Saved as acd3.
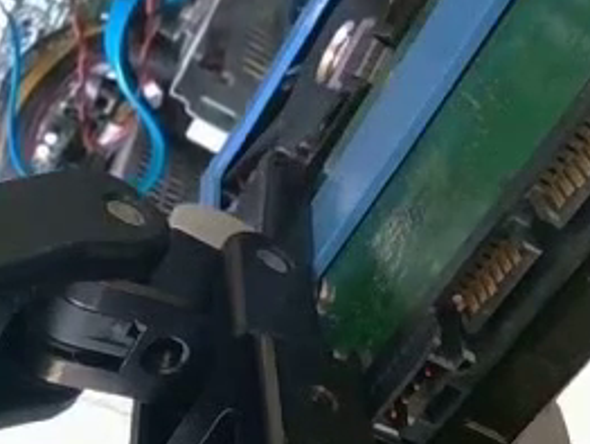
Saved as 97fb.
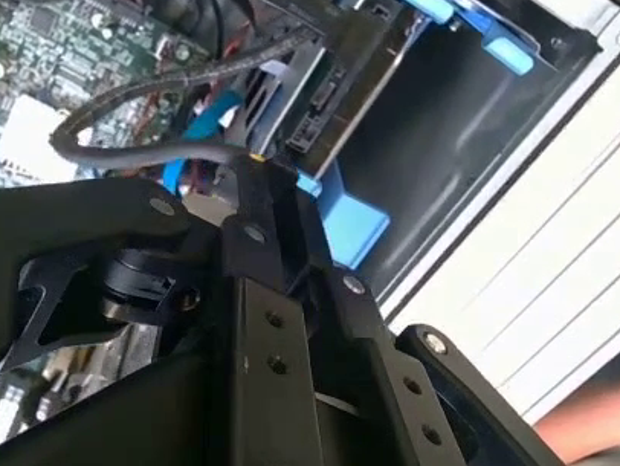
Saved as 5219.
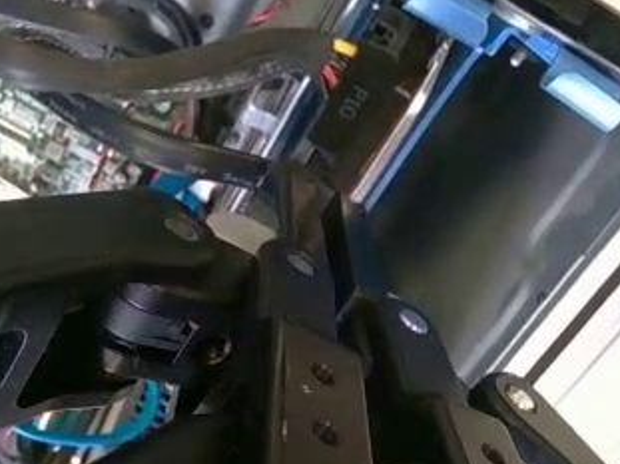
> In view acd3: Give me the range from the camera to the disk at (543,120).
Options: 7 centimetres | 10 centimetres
10 centimetres
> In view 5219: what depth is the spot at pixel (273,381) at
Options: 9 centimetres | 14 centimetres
9 centimetres
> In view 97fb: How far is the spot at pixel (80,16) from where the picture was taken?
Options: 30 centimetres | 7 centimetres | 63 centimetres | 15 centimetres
30 centimetres
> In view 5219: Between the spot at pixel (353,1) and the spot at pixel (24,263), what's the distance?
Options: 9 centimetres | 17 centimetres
9 centimetres
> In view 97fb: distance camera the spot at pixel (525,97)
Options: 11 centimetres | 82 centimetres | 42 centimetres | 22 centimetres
22 centimetres
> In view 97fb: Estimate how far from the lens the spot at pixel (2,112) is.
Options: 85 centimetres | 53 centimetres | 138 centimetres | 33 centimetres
33 centimetres
